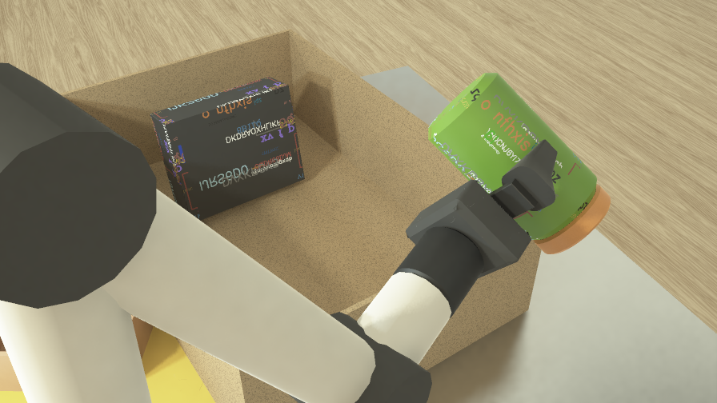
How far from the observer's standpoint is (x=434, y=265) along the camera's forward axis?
0.420 metres

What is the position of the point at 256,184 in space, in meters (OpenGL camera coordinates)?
(-0.157, 0.026, -1.057)

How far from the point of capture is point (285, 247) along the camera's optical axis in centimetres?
99.6

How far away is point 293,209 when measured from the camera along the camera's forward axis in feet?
3.487

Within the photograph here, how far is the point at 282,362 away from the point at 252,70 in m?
0.931

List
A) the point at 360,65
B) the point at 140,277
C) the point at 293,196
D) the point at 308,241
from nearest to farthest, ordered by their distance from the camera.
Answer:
the point at 140,277, the point at 308,241, the point at 293,196, the point at 360,65

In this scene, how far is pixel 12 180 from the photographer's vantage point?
182 millimetres

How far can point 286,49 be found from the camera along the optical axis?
3.921 ft

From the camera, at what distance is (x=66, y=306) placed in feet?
0.740

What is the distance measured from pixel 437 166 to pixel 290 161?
0.824ft

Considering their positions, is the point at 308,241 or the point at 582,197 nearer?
the point at 582,197

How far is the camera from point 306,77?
118.4 cm

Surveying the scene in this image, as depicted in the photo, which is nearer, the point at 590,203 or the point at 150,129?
the point at 590,203

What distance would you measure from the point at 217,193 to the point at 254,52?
27.8cm

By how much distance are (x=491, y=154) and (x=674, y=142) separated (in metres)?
2.246

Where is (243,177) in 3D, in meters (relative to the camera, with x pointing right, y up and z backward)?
(-0.174, 0.036, -1.040)

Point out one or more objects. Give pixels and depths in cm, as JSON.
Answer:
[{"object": "jar", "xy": [504, 138], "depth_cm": 47.2}, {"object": "box", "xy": [230, 146], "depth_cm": 100.9}]

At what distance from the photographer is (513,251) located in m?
0.433
